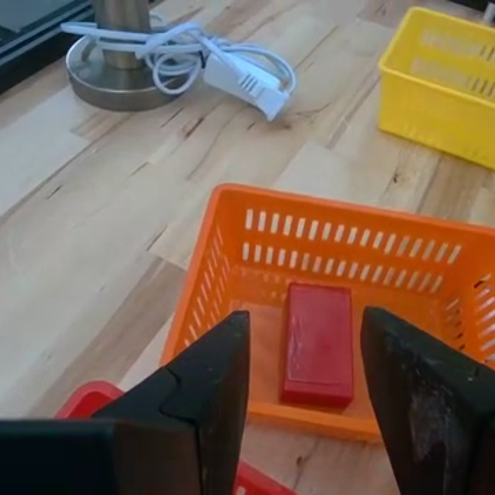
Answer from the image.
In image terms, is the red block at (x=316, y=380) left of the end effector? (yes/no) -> No
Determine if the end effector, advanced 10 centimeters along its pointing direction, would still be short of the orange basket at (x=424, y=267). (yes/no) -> Yes
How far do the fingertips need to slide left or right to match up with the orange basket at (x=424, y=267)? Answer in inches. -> Right by 3.0 inches
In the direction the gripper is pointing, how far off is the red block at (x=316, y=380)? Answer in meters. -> Approximately 0.085 meters
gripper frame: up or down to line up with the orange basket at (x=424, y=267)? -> Down
